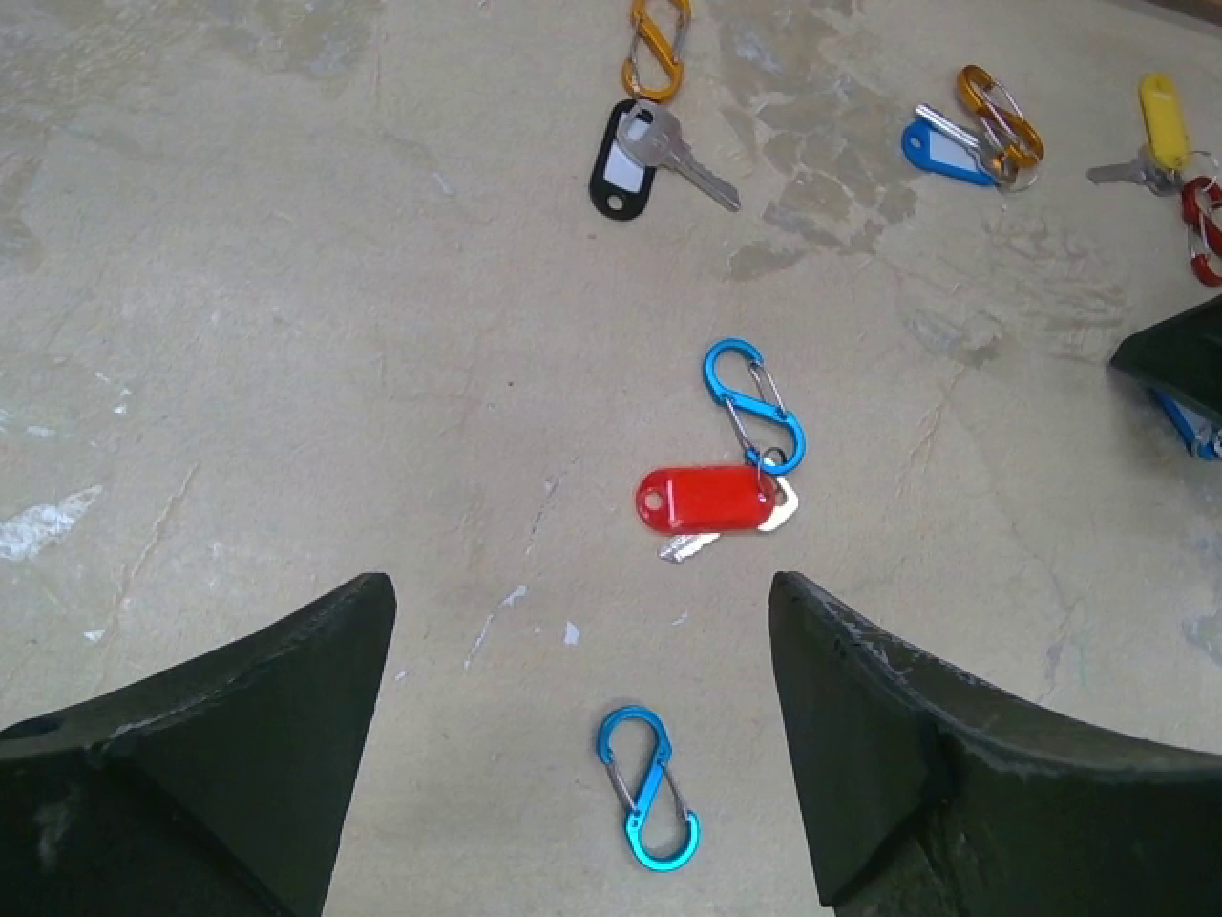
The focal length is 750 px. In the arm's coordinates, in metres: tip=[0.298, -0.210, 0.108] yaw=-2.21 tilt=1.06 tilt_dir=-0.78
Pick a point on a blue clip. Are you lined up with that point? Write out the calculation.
Blue clip: pixel (638, 807)
Where the gripper would land if lowered vertically: (519, 602)
Error right in the picture ≈ 0.038 m
Error up in the picture ≈ -0.063 m
Picture right, in the arm's axes = (cos(yaw), sin(yaw)) = (cos(-2.21), sin(-2.21)) = (-0.597, -0.803)
Picture up, in the arm's axes = (-sin(yaw), cos(yaw)) = (0.803, -0.597)
Move = error right × picture right + error up × picture up = 0.038 × (-0.597, -0.803) + (-0.063) × (0.803, -0.597) = (-0.073, 0.007) m
Goal = tip + move = (0.298, -0.210) + (-0.073, 0.007) = (0.225, -0.203) m
Length of the move = √((-0.073)² + 0.007²) = 0.073 m
Lined up (within 0.02 m)? 0.073 ≥ 0.02, so no
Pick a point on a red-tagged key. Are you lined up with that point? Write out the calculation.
Red-tagged key: pixel (718, 497)
Where the gripper would land if lowered vertically: (519, 602)
Error right in the picture ≈ 0.066 m
Error up in the picture ≈ 0.035 m
Picture right, in the arm's axes = (cos(yaw), sin(yaw)) = (cos(-2.21), sin(-2.21)) = (-0.597, -0.803)
Picture up, in the arm's axes = (-sin(yaw), cos(yaw)) = (0.803, -0.597)
Move = error right × picture right + error up × picture up = 0.066 × (-0.597, -0.803) + 0.035 × (0.803, -0.597) = (-0.011, -0.074) m
Goal = tip + move = (0.298, -0.210) + (-0.011, -0.074) = (0.287, -0.284) m
Length of the move = √((-0.011)² + (-0.074)²) = 0.075 m
Lined up (within 0.02 m)? 0.075 ≥ 0.02, so no
